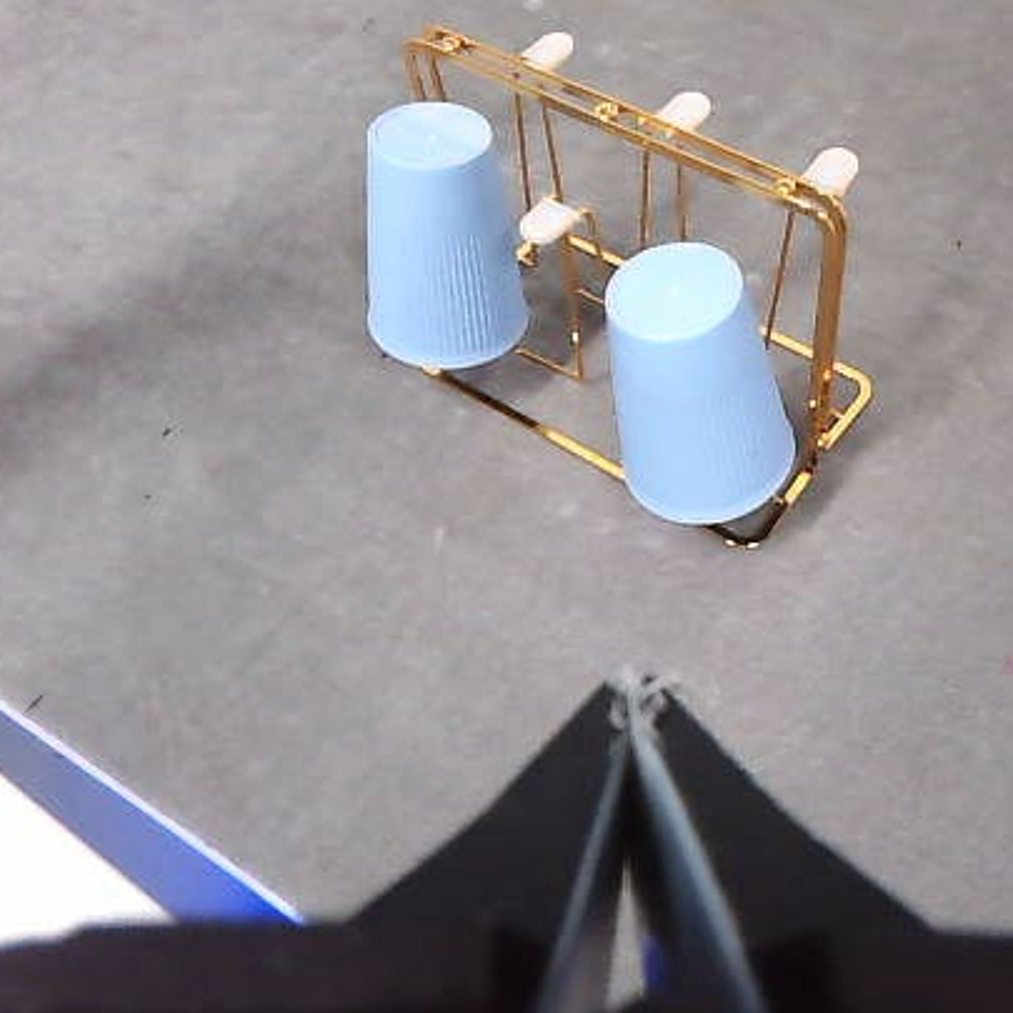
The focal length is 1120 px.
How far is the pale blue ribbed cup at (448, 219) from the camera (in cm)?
49.9
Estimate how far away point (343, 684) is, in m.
0.513
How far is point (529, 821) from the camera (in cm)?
9.4
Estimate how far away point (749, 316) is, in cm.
45.7
